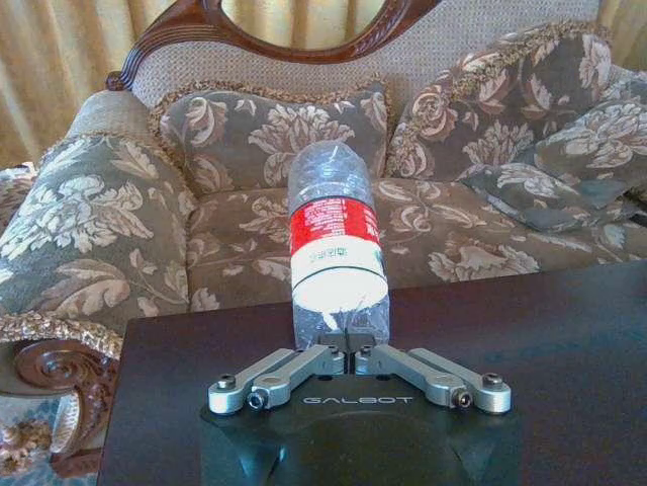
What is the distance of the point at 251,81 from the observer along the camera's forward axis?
121.2 cm

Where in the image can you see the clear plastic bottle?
[336, 248]

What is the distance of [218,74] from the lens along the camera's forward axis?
1183 mm

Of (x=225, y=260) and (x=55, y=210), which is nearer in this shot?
(x=55, y=210)

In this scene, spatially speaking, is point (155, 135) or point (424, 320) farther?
point (155, 135)

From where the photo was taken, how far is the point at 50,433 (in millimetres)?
760

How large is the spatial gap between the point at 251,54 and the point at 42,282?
0.950 metres

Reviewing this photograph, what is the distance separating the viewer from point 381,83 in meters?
1.260

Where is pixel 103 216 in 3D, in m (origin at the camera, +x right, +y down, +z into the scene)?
(-0.402, -0.059, 0.718)

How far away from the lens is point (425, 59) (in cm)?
133.5

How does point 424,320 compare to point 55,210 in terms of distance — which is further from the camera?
point 55,210

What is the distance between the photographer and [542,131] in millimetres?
1294

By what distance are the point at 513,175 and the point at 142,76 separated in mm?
1148

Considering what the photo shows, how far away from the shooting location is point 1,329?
0.500 metres

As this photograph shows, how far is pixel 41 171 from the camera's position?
851mm

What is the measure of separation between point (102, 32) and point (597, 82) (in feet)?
5.974

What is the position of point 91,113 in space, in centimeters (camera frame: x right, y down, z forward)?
(-64.5, -37.2, 108.9)

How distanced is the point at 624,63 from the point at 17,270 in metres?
2.907
